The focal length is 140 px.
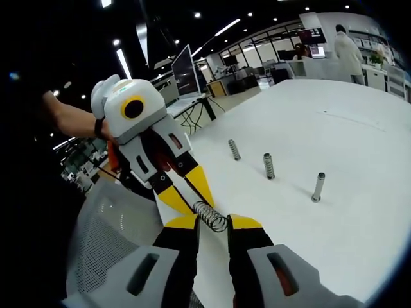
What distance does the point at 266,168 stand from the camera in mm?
240

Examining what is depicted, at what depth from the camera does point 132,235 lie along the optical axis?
9.02 inches

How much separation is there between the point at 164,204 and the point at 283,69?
15.779ft

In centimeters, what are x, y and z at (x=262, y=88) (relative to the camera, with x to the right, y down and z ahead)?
(175.3, -234.7, 398.8)

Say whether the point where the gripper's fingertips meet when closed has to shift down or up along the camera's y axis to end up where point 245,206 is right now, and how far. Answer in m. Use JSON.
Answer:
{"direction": "down", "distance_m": 0.029}

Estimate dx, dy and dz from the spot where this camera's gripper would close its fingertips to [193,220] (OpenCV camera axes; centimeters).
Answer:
(-1.8, -1.2, -2.8)

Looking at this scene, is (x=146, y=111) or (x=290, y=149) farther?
(x=290, y=149)

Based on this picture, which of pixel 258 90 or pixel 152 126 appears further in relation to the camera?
pixel 258 90

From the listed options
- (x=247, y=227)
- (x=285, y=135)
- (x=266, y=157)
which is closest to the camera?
(x=247, y=227)

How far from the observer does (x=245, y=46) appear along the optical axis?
4.328m

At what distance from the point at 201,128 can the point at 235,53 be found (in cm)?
616.4

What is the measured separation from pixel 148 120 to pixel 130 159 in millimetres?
53

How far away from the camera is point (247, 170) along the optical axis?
30.3 centimetres

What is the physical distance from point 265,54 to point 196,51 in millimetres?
3002

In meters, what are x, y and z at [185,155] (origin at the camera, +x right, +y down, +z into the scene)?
(-0.029, -0.002, 0.154)

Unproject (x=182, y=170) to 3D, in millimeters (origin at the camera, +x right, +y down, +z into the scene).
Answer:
(-31, 15, 147)

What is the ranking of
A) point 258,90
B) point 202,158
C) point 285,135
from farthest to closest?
point 258,90
point 202,158
point 285,135

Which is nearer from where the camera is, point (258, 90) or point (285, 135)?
point (285, 135)

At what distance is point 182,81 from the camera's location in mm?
636

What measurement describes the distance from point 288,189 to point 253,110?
461 millimetres

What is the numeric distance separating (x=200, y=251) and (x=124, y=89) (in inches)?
9.99

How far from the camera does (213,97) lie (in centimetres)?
530.8

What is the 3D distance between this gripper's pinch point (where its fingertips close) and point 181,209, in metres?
0.036

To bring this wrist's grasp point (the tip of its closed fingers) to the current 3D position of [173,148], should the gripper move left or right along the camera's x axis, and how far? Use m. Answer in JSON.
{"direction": "left", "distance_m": 0.048}

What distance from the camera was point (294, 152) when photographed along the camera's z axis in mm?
274

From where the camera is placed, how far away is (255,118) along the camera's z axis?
503 mm

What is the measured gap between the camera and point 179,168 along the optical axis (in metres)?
0.148
